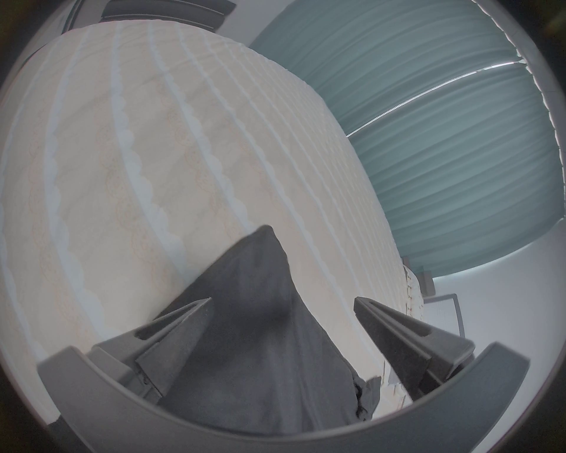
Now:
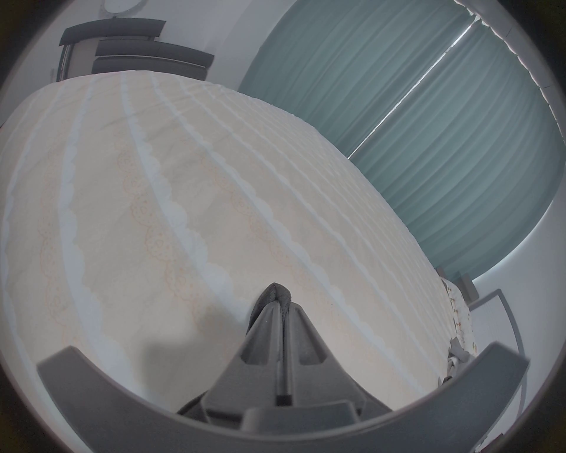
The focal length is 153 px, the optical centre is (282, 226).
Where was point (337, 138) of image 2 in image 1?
[342, 113]
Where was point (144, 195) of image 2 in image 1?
[192, 147]
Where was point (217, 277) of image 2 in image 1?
[239, 207]
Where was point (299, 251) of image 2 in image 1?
[288, 203]
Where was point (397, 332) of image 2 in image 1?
[347, 281]
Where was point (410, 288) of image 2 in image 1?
[368, 258]
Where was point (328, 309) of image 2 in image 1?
[300, 243]
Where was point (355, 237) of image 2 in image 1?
[331, 205]
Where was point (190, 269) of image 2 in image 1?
[224, 200]
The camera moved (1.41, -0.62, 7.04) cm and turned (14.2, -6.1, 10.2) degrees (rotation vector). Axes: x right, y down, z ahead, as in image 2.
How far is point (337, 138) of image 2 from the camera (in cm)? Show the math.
Match in image 1: (342, 113)
Lens distortion: too large to triangulate
Depth ≈ 119.5 cm
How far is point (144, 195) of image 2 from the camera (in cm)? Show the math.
Match in image 1: (192, 147)
Lens distortion: too large to triangulate
Depth ≈ 8.8 cm
